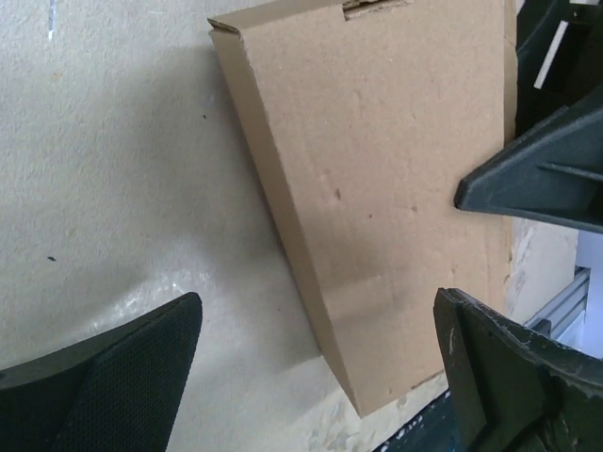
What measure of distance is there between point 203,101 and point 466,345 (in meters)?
0.138

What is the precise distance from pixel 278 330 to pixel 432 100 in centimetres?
13.8

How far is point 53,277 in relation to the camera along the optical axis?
0.147m

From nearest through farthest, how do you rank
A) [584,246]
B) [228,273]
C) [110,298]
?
1. [110,298]
2. [228,273]
3. [584,246]

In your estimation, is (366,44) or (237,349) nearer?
(366,44)

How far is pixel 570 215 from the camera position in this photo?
16.9cm

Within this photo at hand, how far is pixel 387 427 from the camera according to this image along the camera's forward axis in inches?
11.65

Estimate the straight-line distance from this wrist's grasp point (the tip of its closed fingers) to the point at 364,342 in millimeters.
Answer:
51

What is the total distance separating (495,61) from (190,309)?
13.7cm

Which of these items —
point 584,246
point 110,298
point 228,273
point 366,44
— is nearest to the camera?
point 366,44

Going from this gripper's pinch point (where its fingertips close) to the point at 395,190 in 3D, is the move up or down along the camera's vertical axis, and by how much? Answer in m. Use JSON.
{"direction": "up", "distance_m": 0.039}

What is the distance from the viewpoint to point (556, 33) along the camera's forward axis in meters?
0.198

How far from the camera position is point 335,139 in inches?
5.35

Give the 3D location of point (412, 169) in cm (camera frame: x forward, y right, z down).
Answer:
(15.0, 4.2, -2.2)

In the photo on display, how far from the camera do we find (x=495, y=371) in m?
0.100

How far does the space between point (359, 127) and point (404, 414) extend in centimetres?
26.0

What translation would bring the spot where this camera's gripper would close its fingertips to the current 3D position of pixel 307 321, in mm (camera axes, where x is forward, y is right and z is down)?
(80, -4, 28)

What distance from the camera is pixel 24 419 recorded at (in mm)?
71

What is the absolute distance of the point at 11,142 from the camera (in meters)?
0.136

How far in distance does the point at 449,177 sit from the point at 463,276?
0.054 meters

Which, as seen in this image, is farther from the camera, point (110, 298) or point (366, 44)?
point (110, 298)

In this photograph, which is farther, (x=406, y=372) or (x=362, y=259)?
(x=406, y=372)

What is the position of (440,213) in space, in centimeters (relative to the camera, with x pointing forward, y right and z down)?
(16.3, 5.8, -0.5)

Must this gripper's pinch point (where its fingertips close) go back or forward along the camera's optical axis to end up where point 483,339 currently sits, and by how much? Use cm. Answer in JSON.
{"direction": "back", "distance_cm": 4.0}

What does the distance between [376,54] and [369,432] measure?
256mm

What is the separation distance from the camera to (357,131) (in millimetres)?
137

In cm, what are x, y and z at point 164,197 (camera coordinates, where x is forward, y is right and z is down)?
(16.8, -5.4, -1.1)
